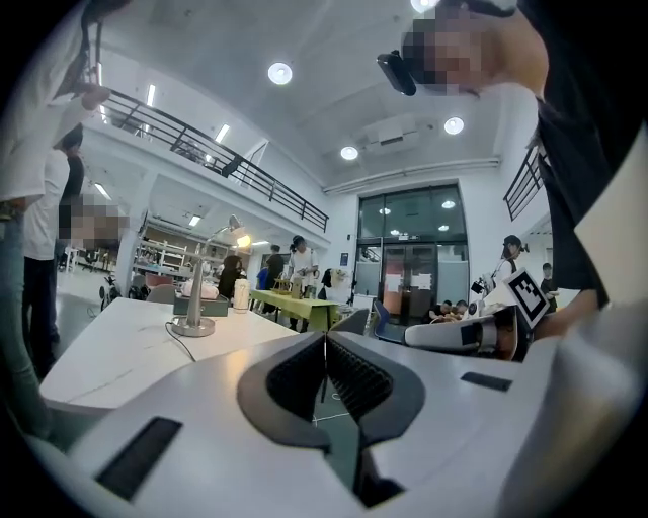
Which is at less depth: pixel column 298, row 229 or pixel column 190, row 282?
pixel column 190, row 282
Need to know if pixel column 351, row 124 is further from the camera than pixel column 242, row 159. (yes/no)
yes
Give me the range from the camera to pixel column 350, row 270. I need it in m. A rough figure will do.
4.9 m
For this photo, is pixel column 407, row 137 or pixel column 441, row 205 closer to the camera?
pixel column 407, row 137
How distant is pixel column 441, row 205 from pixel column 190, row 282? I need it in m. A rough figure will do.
5.7 m
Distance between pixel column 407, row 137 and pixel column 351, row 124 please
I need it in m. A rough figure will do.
1.7 m
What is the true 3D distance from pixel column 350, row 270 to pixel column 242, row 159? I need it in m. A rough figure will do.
4.4 m
